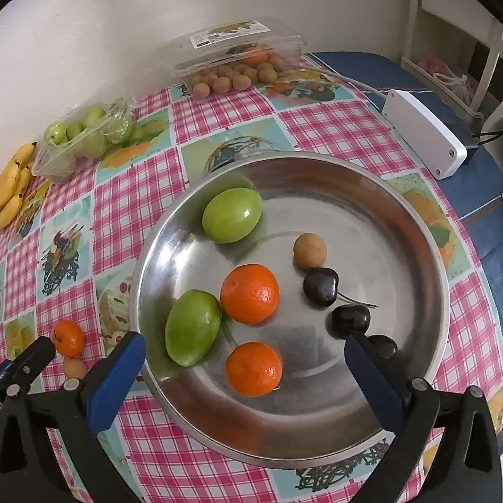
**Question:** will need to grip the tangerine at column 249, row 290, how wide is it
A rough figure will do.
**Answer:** 4 cm

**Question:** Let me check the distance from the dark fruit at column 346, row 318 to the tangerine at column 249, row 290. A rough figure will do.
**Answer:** 7 cm

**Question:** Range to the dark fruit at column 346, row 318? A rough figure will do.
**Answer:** 14 cm

